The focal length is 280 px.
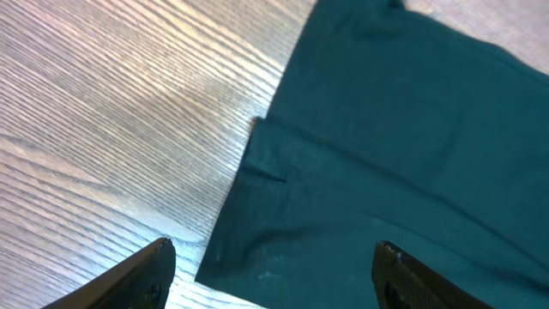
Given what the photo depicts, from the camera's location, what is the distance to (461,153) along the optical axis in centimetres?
26.6

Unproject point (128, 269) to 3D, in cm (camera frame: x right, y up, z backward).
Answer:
(-3.7, -2.8, -6.9)

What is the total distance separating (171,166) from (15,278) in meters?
0.149

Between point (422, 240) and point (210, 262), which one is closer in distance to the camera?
point (210, 262)

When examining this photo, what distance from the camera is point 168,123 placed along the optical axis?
9.07 inches

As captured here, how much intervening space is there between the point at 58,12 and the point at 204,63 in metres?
0.118

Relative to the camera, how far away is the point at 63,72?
8.61 inches

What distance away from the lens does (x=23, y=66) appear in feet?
0.705

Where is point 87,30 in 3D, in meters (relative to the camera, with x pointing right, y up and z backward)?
(-0.150, 0.099, -0.220)

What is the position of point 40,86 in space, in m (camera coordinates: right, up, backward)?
(-0.184, 0.054, -0.217)

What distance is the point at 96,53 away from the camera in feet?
0.726

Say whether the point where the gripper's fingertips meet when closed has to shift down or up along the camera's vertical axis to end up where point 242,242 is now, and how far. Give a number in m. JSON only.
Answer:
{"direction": "down", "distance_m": 0.042}

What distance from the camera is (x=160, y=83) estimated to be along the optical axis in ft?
0.750

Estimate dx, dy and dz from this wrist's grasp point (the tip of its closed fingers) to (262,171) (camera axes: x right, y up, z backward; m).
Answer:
(-0.010, 0.020, -0.147)

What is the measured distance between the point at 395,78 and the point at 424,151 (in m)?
0.073

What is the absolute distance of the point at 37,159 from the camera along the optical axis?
218mm

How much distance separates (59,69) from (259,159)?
0.174m

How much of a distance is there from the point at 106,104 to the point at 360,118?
8.48 inches

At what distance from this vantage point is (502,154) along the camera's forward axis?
27.1 cm

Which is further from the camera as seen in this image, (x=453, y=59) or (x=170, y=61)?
(x=453, y=59)

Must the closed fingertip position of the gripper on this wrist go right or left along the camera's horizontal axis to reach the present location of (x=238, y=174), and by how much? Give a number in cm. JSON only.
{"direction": "left", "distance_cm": 3.1}

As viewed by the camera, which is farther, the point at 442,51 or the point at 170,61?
the point at 442,51

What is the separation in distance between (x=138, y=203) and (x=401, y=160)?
23.5 cm

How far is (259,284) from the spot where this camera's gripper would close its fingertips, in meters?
0.169

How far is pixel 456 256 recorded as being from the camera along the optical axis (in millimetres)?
267
